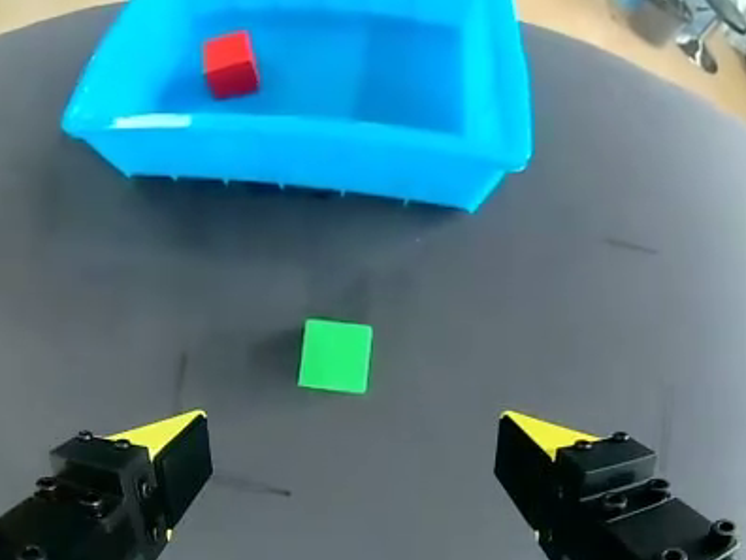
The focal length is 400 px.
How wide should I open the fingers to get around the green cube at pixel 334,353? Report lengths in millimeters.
Around 30 mm.
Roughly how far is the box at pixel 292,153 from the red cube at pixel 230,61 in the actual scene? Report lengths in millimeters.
Around 88 mm.
